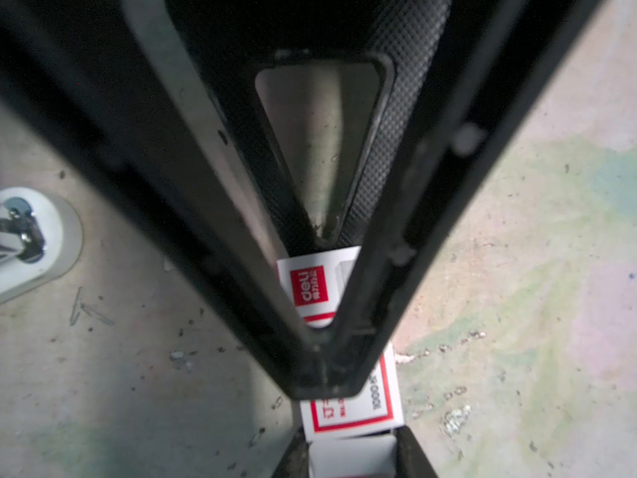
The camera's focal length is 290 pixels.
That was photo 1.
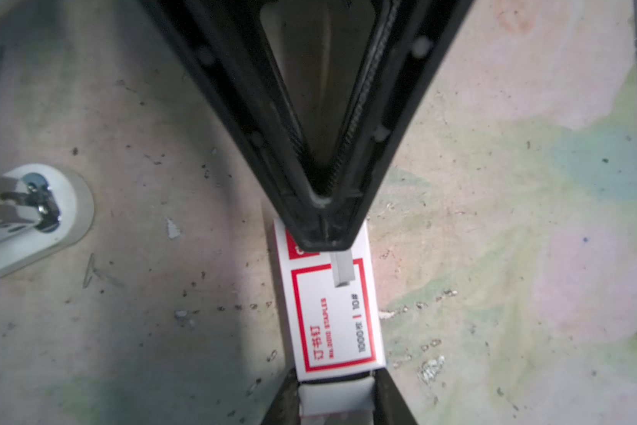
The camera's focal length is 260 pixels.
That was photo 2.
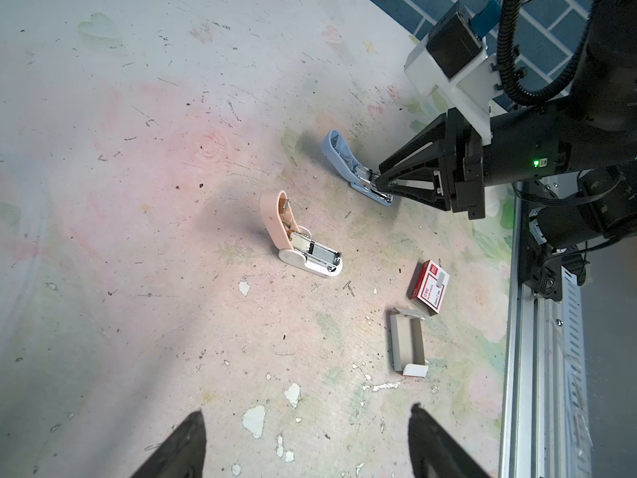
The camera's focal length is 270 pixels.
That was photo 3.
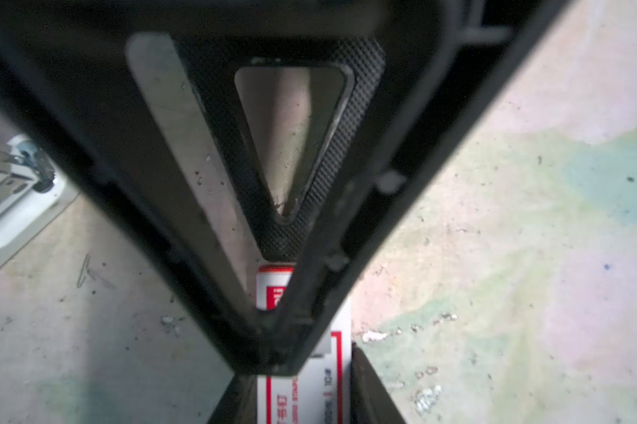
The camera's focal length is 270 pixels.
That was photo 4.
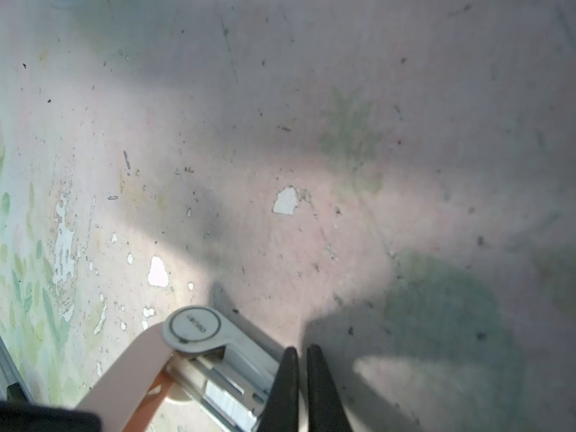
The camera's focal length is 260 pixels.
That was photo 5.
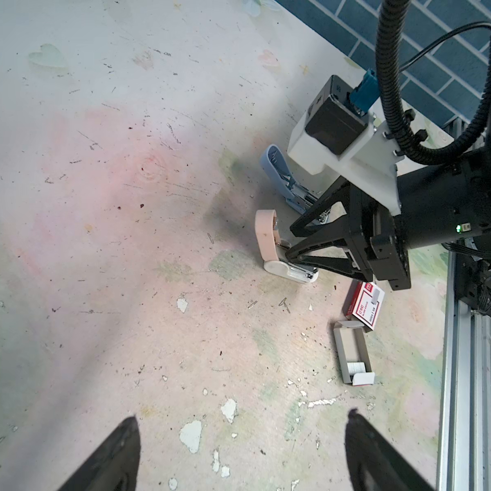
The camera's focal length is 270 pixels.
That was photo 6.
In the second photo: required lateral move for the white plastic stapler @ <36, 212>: left
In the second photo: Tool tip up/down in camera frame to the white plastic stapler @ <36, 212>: up
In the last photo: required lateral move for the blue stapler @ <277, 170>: right
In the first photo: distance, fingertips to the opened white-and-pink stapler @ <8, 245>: 118 mm
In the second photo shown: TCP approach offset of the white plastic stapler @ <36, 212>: 19 mm
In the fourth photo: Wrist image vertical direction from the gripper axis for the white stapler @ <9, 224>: up
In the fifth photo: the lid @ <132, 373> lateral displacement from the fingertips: left by 55 mm
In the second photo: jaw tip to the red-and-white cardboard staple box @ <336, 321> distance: 24 mm
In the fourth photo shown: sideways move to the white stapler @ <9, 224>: left by 103 mm
